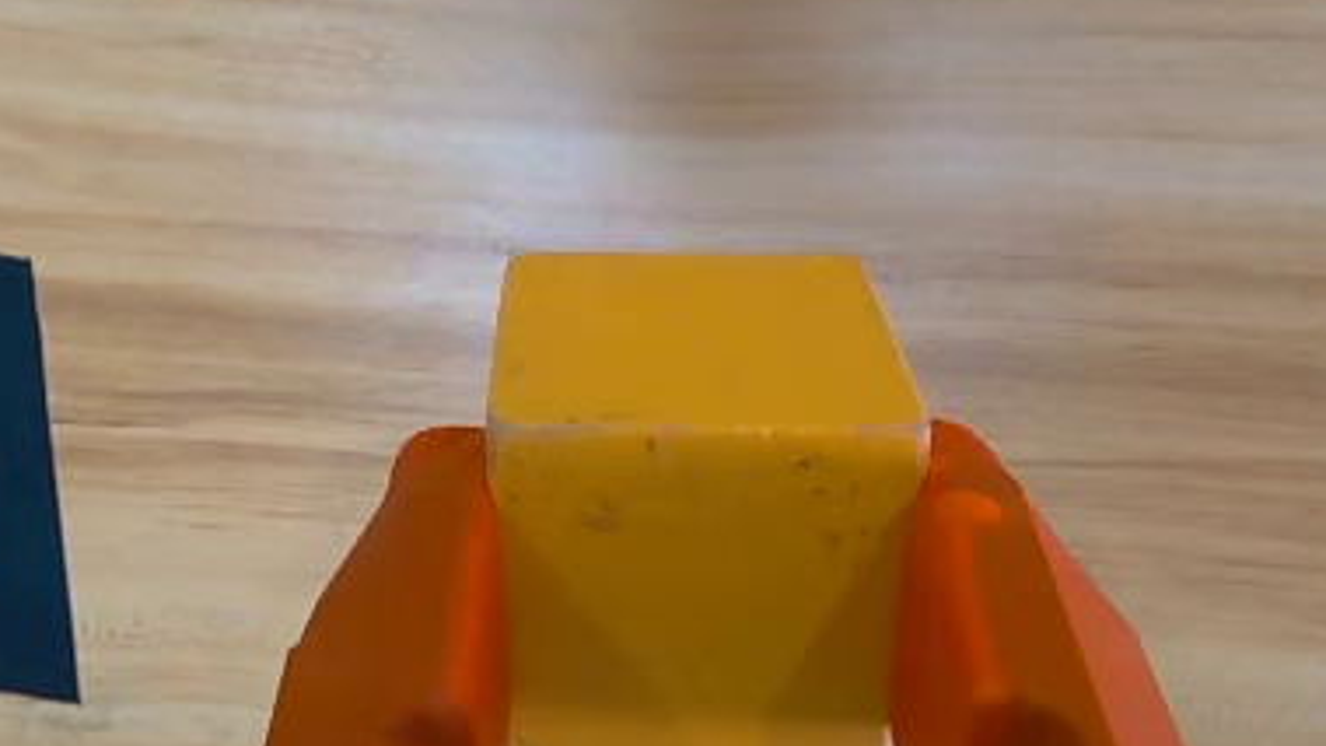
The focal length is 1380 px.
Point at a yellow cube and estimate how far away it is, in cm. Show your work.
Pixel: (711, 429)
Edge pixels: (498, 509), (907, 509)
Size in pixels = 907 - 498 = 409 px
Actual size ≈ 3.8 cm
Depth = focal length · actual size / size in pixels = 1380 · 3.8 / 409 = 12.8 cm
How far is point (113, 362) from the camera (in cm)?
27.3
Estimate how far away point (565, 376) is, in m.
0.130
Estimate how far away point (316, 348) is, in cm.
27.0
